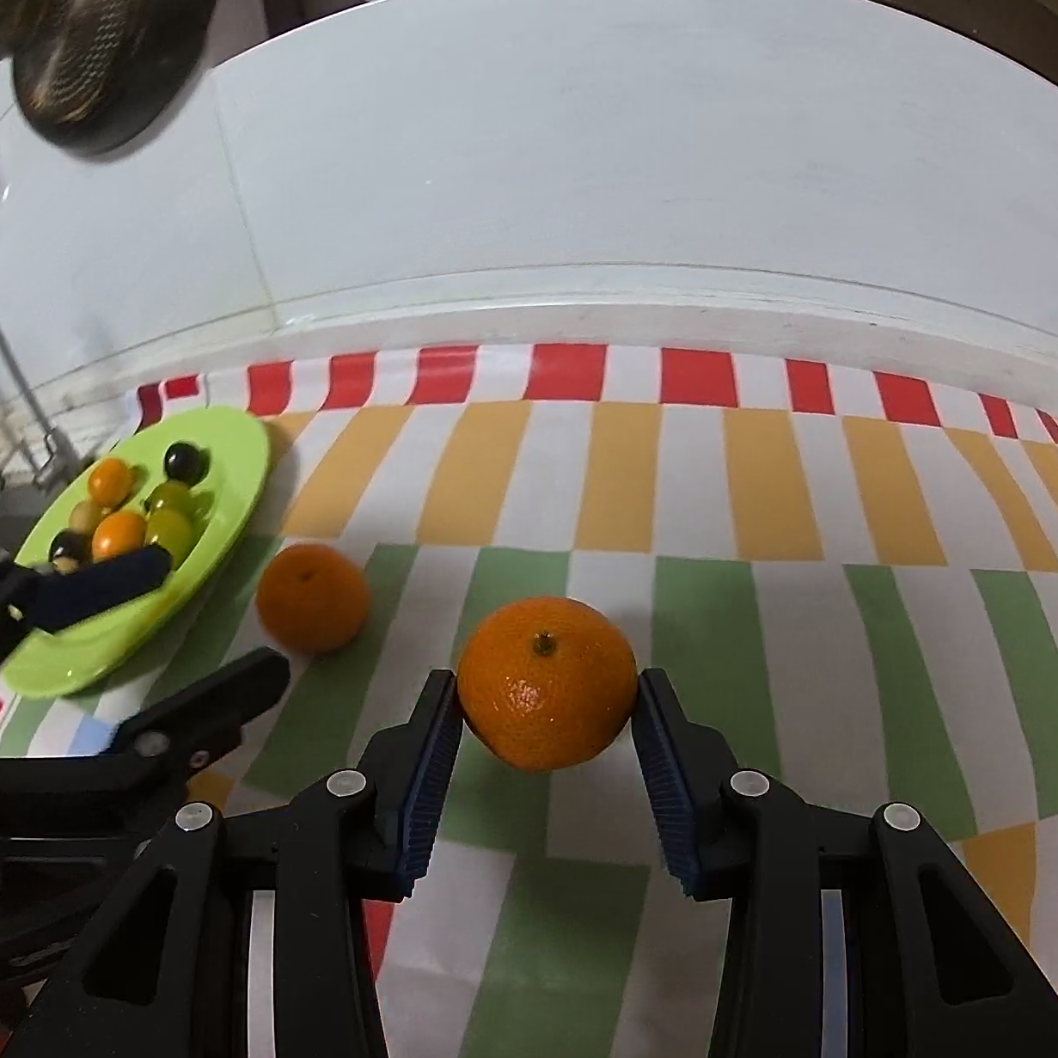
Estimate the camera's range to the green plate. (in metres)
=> The depth is 0.185 m.
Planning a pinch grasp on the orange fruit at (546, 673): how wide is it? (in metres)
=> Around 0.037 m, I'd say.
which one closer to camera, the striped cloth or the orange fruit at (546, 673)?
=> The orange fruit is closer to the camera.
